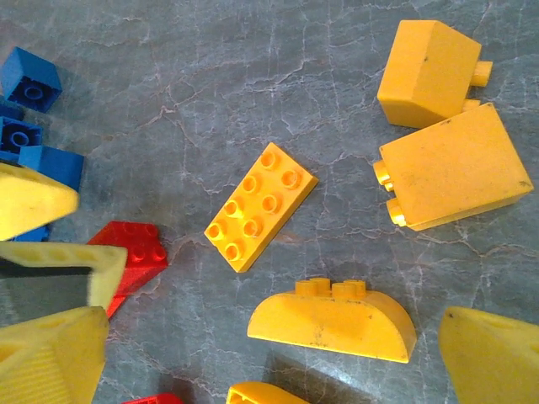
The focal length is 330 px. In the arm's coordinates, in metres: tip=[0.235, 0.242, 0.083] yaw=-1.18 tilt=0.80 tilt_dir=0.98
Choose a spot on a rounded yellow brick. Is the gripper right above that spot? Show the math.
Rounded yellow brick: at (333, 320)
Where the gripper would land: (322, 307)
Error right in the picture ~ 0.003 m
Error up in the picture ~ -0.005 m
Picture right, in the arm's axes = (cos(yaw), sin(yaw)) = (cos(-1.18), sin(-1.18)) = (0.381, -0.925)
Picture up, in the arm's axes = (-sin(yaw), cos(yaw)) = (0.925, 0.381)
Move = error right * picture right + error up * picture up = 0.003 * (0.381, -0.925) + (-0.005) * (0.925, 0.381) = (-0.003, -0.005) m
Goal = tip + move = (0.235, 0.242) + (-0.003, -0.005) = (0.232, 0.237) m
Length of the move = sqrt((-0.003)**2 + (-0.005)**2) = 0.006 m
Lined up (within 0.02 m)? 0.006 < 0.02, so yes
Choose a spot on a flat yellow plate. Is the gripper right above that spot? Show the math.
Flat yellow plate: at (259, 206)
Where the gripper would land: (322, 307)
Error right in the picture ~ -0.040 m
Error up in the picture ~ 0.045 m
Picture right, in the arm's axes = (cos(yaw), sin(yaw)) = (cos(-1.18), sin(-1.18)) = (0.381, -0.925)
Picture up, in the arm's axes = (-sin(yaw), cos(yaw)) = (0.925, 0.381)
Move = error right * picture right + error up * picture up = -0.040 * (0.381, -0.925) + 0.045 * (0.925, 0.381) = (0.026, 0.054) m
Goal = tip + move = (0.235, 0.242) + (0.026, 0.054) = (0.261, 0.296) m
Length of the move = sqrt(0.026**2 + 0.054**2) = 0.060 m
Lined up (within 0.02 m)? 0.060 >= 0.02, so no
